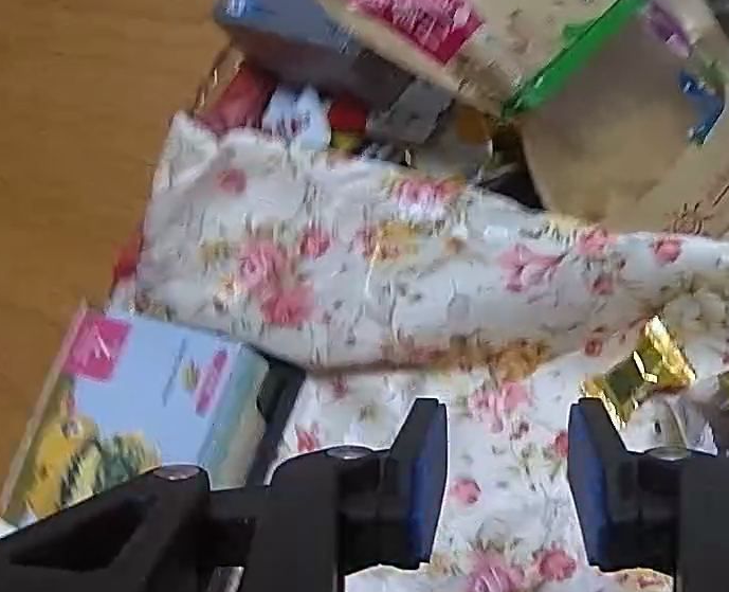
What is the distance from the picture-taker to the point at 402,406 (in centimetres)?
38.5

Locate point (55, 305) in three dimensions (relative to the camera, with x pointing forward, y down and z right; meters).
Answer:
(0.926, 0.017, -0.385)

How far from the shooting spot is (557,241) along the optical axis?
33.3cm

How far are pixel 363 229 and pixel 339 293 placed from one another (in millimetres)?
34

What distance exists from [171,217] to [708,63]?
292 millimetres

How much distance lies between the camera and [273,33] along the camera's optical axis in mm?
416

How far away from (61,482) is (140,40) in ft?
2.952

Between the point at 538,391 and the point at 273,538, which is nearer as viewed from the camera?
the point at 273,538

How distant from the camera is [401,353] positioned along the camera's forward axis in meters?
0.369

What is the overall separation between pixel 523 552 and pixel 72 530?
0.289 metres

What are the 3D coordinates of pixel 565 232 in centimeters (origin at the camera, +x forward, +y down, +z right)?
(33.3, -2.7, 8.7)

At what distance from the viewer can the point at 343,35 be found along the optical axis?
385 mm

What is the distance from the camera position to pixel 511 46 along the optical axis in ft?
1.064

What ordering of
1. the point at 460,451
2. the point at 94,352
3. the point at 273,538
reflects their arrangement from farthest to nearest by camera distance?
1. the point at 94,352
2. the point at 460,451
3. the point at 273,538

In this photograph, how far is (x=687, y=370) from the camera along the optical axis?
342mm

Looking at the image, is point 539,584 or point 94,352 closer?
point 539,584

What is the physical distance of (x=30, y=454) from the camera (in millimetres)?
391

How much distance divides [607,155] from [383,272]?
11.5 centimetres

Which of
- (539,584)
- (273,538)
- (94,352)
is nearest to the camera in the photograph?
(273,538)

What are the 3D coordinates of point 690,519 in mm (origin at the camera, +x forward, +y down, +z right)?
(82, 26, 36)

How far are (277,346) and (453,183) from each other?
4.76 inches

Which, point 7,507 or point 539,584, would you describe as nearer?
point 539,584

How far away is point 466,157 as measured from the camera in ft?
1.336
